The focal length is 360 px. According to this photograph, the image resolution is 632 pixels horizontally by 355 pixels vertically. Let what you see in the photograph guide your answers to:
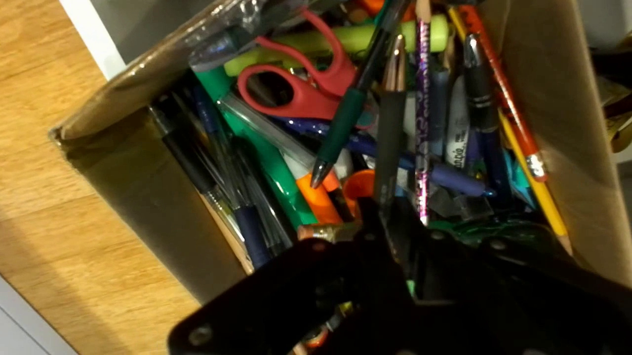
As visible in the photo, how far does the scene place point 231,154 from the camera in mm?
203

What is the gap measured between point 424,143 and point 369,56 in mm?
53

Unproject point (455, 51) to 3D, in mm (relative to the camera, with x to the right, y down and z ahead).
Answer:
(68, -64, 179)

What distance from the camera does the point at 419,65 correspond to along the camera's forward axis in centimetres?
17.8

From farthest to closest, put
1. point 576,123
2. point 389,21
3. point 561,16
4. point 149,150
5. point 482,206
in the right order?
point 482,206
point 149,150
point 389,21
point 576,123
point 561,16

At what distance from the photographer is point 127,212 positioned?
171mm

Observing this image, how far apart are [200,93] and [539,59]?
16.6 centimetres

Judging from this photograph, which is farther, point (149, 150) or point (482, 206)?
point (482, 206)

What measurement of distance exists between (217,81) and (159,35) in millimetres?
95

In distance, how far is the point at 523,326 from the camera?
75 millimetres

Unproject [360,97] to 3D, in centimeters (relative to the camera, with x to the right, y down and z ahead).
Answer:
(2.0, -3.9, 17.3)

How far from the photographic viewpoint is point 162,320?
988mm

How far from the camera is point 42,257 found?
36.00 inches

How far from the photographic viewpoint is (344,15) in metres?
0.19

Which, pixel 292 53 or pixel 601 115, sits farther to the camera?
pixel 292 53

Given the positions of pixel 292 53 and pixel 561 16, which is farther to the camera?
pixel 292 53

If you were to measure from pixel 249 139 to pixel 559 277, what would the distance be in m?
0.15

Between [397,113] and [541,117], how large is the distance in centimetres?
7.4

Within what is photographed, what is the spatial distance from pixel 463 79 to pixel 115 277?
39.47 inches

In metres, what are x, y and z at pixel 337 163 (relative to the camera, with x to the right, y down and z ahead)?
(0.011, -0.010, 0.211)

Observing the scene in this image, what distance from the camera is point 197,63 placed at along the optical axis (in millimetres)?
164

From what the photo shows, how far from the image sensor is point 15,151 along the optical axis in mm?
780

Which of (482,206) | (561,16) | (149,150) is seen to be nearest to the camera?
(561,16)
